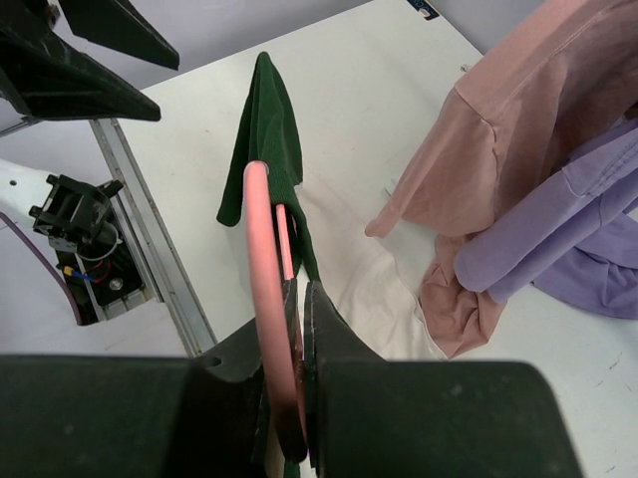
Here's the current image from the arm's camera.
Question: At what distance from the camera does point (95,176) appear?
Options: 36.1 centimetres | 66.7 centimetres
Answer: 66.7 centimetres

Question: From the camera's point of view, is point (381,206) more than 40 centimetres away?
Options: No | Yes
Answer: Yes

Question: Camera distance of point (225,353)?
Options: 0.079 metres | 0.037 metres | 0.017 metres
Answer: 0.079 metres

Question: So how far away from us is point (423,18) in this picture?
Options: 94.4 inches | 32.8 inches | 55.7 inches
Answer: 32.8 inches

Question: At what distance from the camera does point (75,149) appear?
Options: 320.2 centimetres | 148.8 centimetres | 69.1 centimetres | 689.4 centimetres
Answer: 69.1 centimetres

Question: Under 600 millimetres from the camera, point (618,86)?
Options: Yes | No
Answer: Yes

